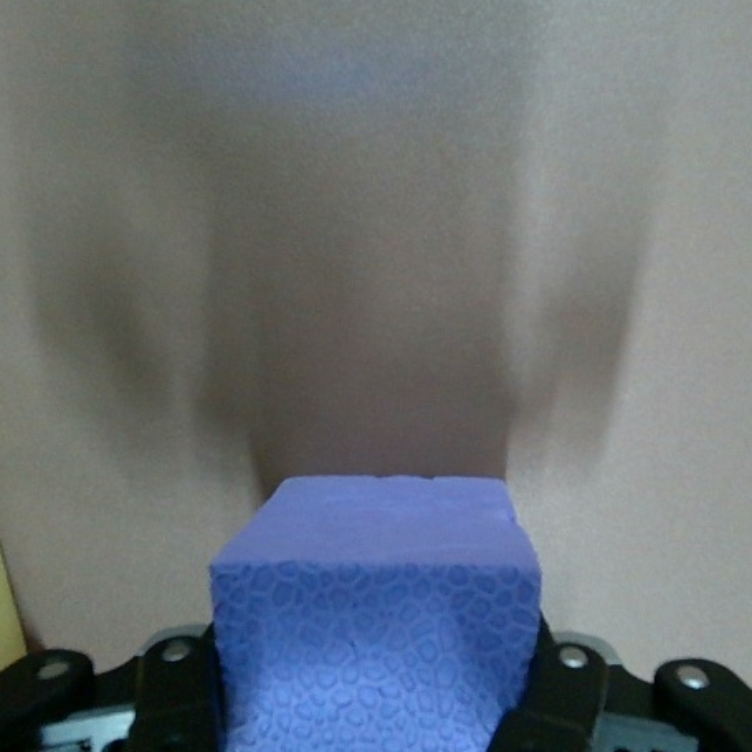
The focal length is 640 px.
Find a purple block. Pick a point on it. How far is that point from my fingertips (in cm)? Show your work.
Where the fingertips would meet: pixel (389, 617), depth: about 16.4 cm
Purple block: pixel (376, 600), depth: about 11.3 cm
Ahead = object depth - fingertip depth = 11.3 - 16.4 = -5.1 cm
Right of the fingertips: about 0.1 cm
Down from the fingertips: about -2.3 cm
Distance = sqrt(ahead^2 + right^2 + down^2) = sqrt((-5.1)^2 + 0.1^2 + (-2.3)^2) = 5.6 cm
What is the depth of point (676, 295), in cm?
15.6
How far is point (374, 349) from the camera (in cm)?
15.9
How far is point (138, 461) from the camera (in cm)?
16.8
